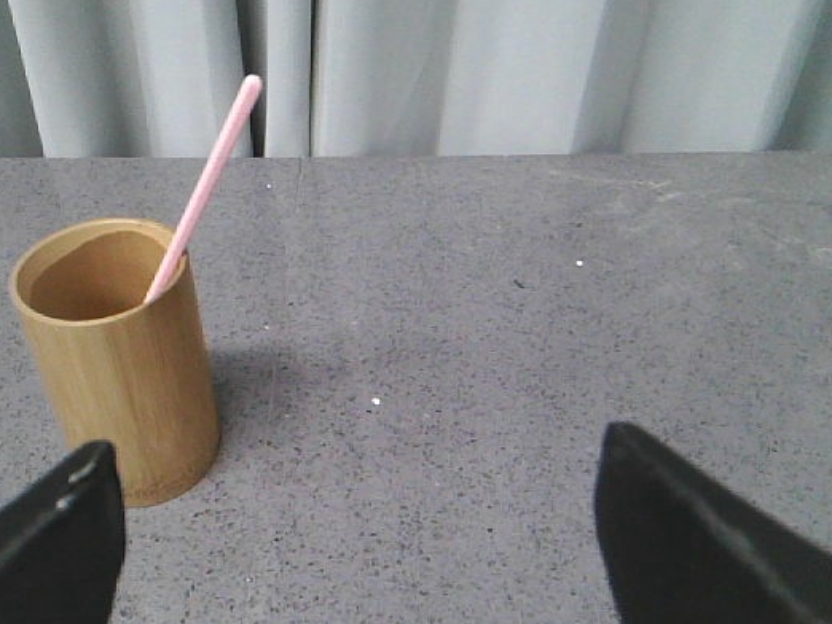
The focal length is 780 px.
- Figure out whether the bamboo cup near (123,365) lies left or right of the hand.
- left
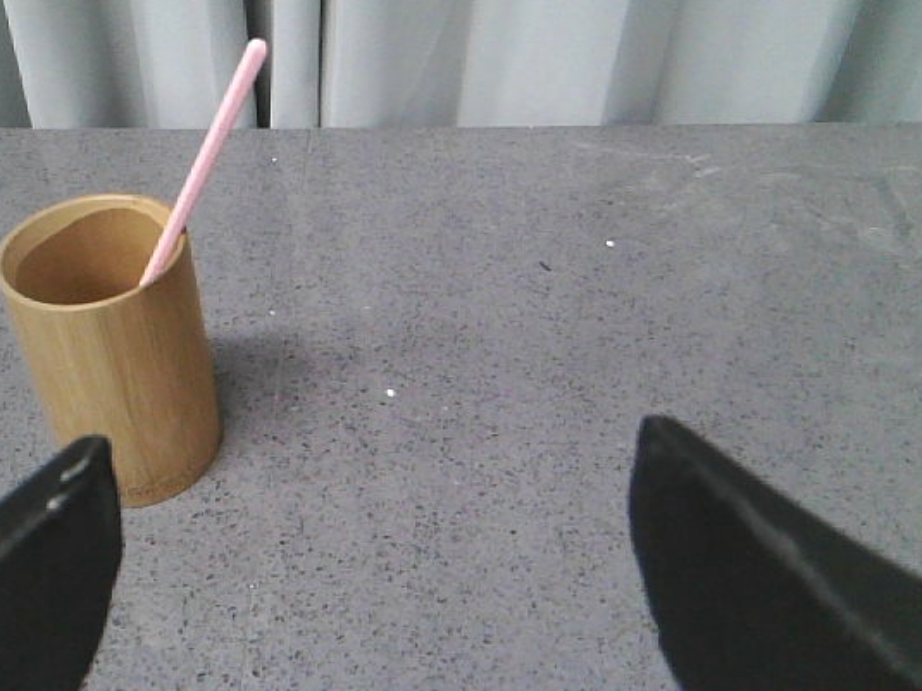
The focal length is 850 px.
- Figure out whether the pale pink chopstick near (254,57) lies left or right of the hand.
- left
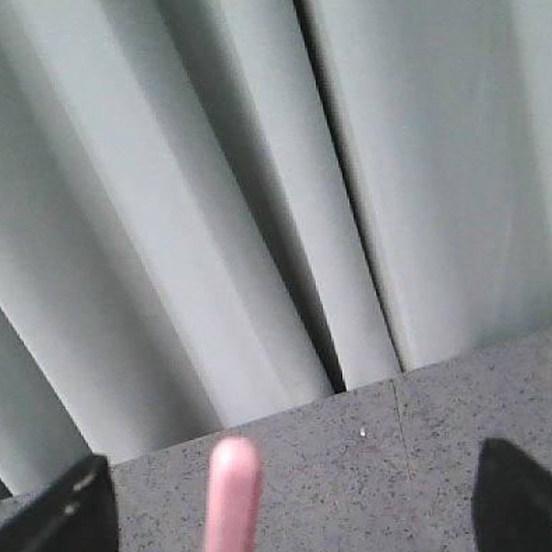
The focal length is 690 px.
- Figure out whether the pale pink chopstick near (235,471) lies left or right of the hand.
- left
